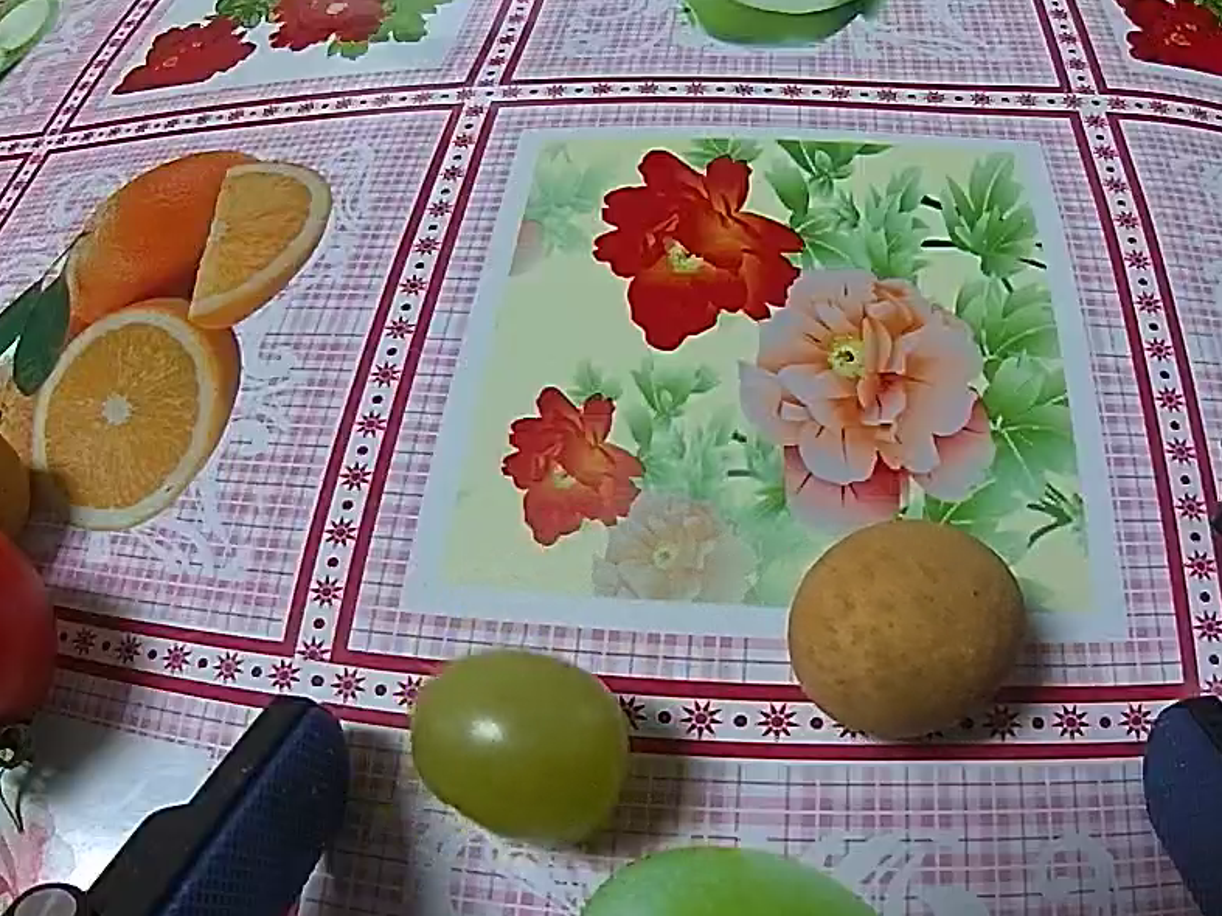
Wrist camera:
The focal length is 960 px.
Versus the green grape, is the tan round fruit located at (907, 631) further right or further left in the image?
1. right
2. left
1.
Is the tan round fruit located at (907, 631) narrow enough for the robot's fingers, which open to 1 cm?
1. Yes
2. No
2.
